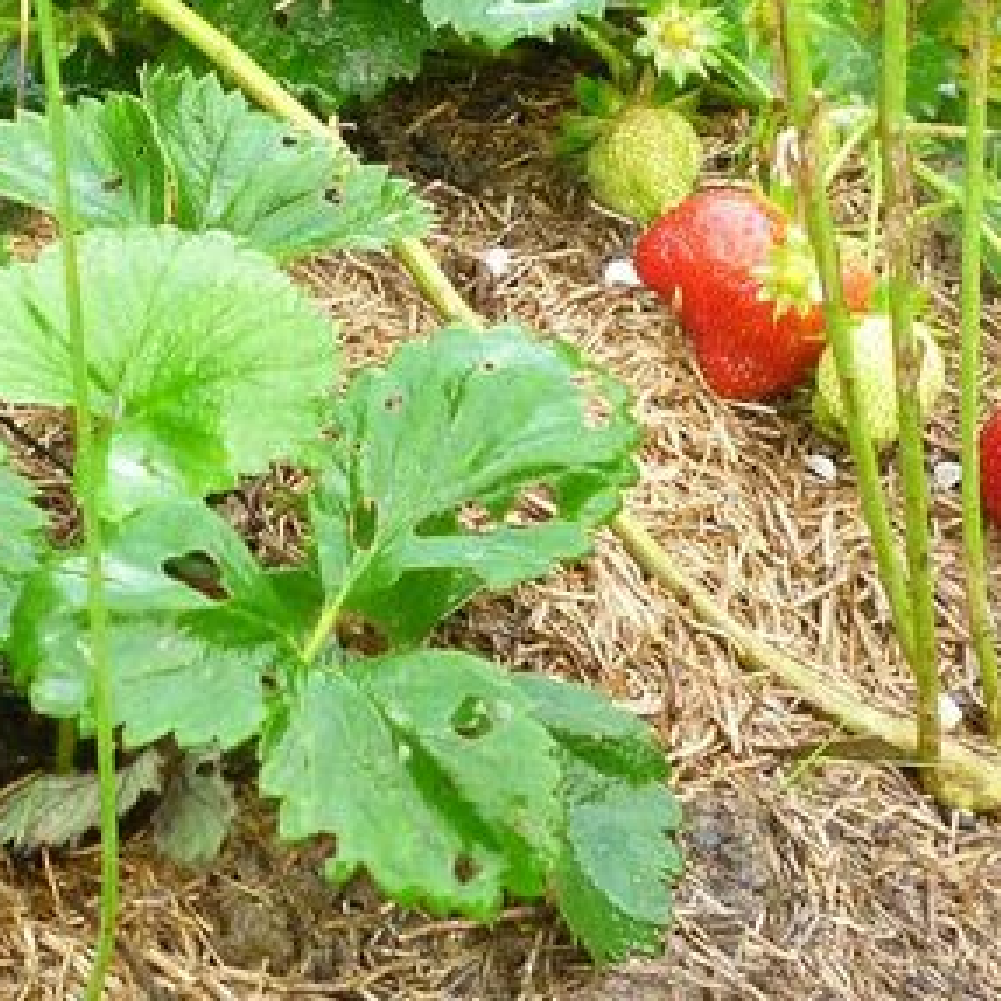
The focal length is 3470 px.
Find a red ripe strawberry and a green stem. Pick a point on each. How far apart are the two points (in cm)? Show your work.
Red ripe strawberry: at (743, 288), depth ≈ 59.2 cm
Green stem: at (442, 295), depth ≈ 57.2 cm
Difference in the image plane ≈ 5.1 cm
Depth difference = 59.2 - 57.2 = 2.0 cm
Total distance = sqrt(difference in the image plane^2 + depth difference^2) = sqrt(5.1^2 + 2.0^2) = 5.5 cm
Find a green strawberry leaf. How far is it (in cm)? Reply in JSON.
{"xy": [194, 169], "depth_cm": 53.0}
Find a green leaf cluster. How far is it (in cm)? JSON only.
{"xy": [411, 705], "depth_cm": 45.9}
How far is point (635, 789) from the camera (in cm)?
50.3
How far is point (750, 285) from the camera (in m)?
0.590
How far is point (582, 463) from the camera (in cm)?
48.6
